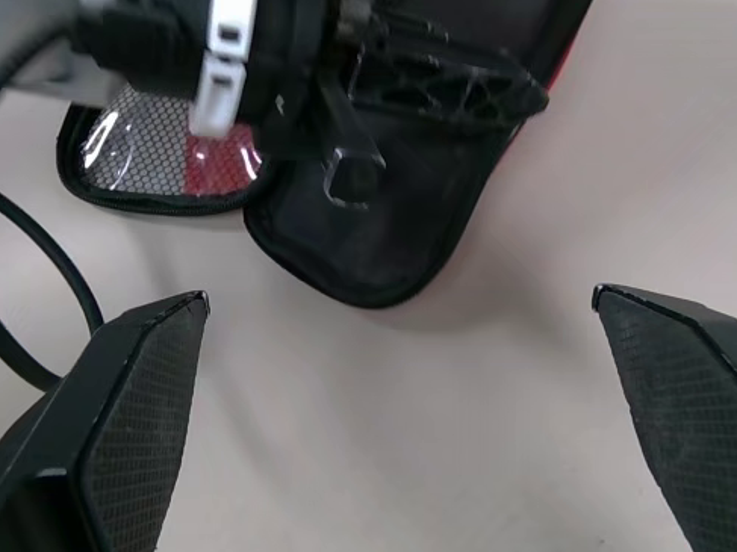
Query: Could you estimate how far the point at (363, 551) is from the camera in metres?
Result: 0.179 m
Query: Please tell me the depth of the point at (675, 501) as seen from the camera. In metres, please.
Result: 0.084 m
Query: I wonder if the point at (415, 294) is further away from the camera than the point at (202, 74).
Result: Yep
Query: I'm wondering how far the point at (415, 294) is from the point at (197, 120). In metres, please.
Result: 0.104 m
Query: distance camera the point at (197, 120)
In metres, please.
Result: 0.155 m
